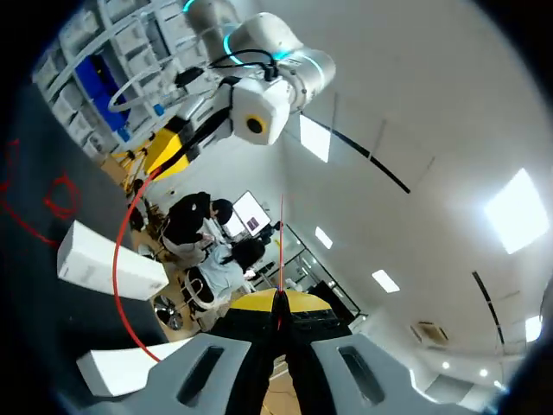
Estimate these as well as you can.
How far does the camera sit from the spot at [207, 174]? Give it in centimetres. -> 282.9
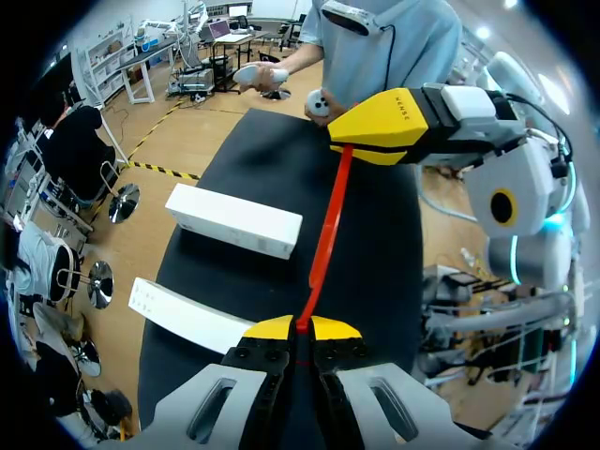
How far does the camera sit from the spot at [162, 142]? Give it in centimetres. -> 143.8
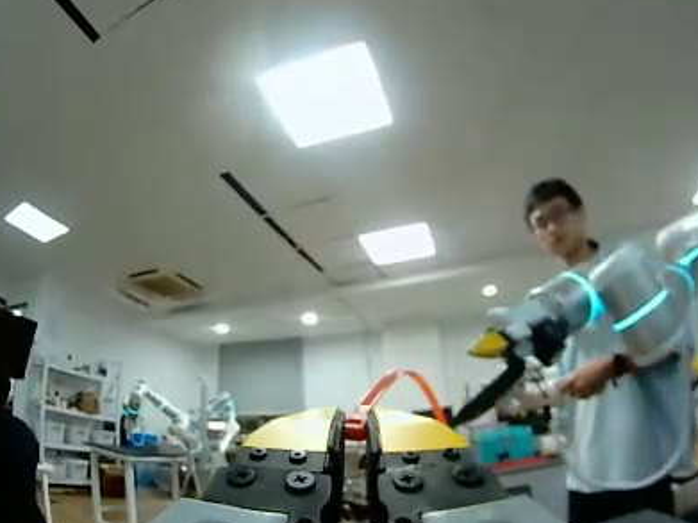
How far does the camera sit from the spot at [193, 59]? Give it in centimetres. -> 156.1
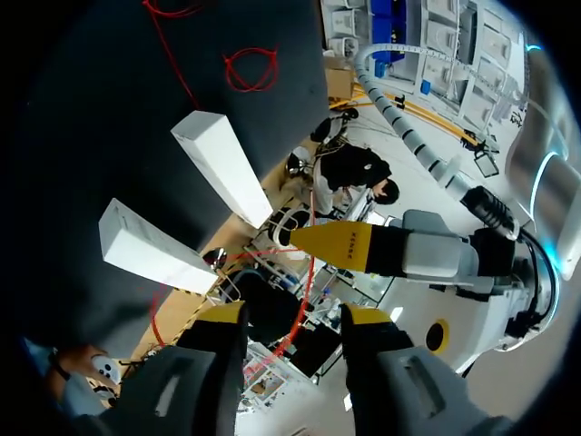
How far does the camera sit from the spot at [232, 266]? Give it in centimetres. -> 207.2
